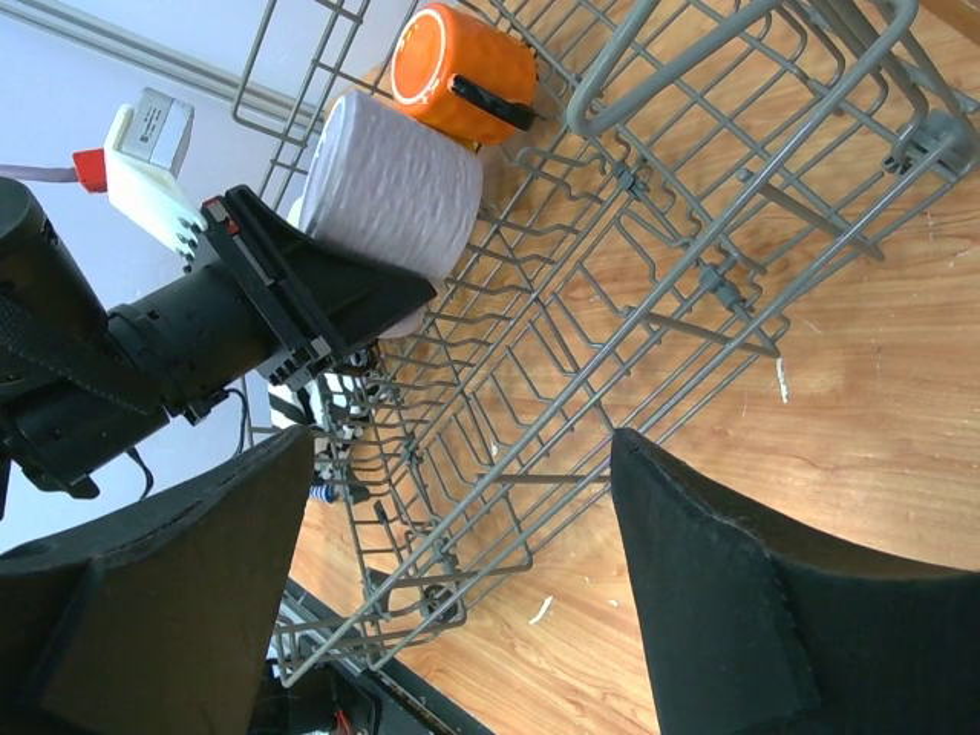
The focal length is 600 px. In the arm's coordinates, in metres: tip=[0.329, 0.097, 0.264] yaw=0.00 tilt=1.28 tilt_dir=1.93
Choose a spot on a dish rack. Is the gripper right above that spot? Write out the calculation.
Dish rack: pixel (668, 172)
Spot straight below the gripper: (839, 478)
Gap right in the image ≈ -0.045 m
Gap up in the image ≈ 0.173 m
Image right, in the arm's axes = (cos(yaw), sin(yaw)) = (cos(0.00), sin(0.00)) = (1.000, 0.000)
Image up, in the arm's axes = (-sin(yaw), cos(yaw)) = (0.000, 1.000)
Move = gap right × image right + gap up × image up = -0.045 × (1.000, 0.000) + 0.173 × (0.000, 1.000) = (-0.045, 0.173) m
Target = tip + move = (0.329, 0.097) + (-0.045, 0.173) = (0.284, 0.270) m
Length of the move = √((-0.045)² + 0.173²) = 0.179 m
Lined up (within 0.02 m)? 0.179 ≥ 0.02, so no
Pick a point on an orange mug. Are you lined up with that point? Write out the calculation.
Orange mug: pixel (464, 77)
Spot straight below the gripper: (839, 478)
Gap right in the image ≈ -0.175 m
Gap up in the image ≈ 0.293 m
Image right, in the arm's axes = (cos(yaw), sin(yaw)) = (cos(0.00), sin(0.00)) = (1.000, 0.000)
Image up, in the arm's axes = (-sin(yaw), cos(yaw)) = (0.000, 1.000)
Move = gap right × image right + gap up × image up = -0.175 × (1.000, 0.000) + 0.293 × (0.000, 1.000) = (-0.175, 0.293) m
Target = tip + move = (0.329, 0.097) + (-0.175, 0.293) = (0.154, 0.390) m
Length of the move = √((-0.175)² + 0.293²) = 0.341 m
Lined up (within 0.02 m)? 0.341 ≥ 0.02, so no
